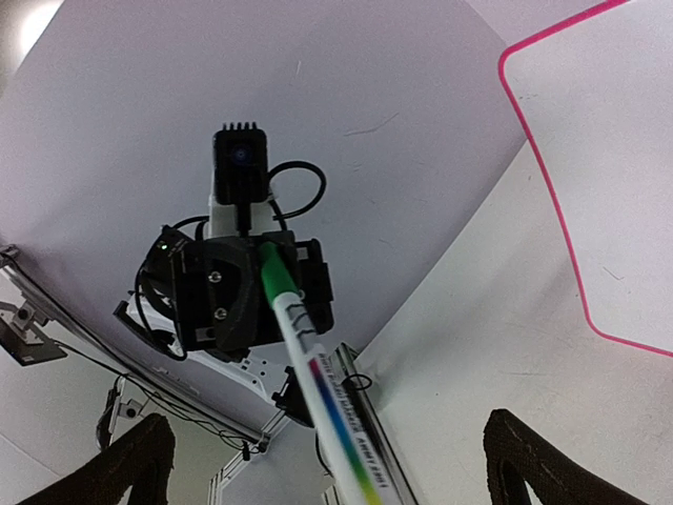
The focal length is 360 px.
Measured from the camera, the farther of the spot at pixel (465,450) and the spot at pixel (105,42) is the spot at pixel (105,42).
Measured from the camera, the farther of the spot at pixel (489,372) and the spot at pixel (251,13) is the spot at pixel (251,13).
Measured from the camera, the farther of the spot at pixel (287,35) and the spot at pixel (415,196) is the spot at pixel (415,196).
